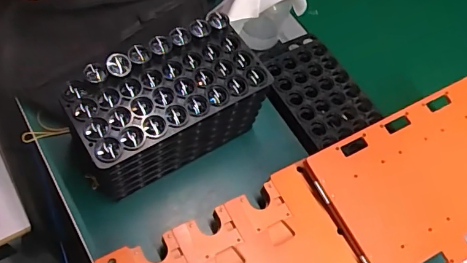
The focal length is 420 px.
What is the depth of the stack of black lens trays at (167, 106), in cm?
45.1
